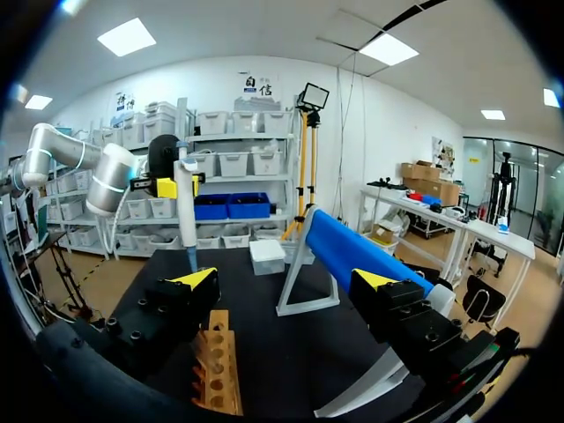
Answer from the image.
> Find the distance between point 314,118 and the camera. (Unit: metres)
Around 1.775 m.
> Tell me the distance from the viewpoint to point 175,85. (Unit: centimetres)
Maybe 177.3 cm.
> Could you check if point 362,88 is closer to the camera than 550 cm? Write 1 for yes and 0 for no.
1
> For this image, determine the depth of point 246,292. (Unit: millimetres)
Depth: 483 mm.
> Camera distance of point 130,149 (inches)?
55.8 in from the camera.
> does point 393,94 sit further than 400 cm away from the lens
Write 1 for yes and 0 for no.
0
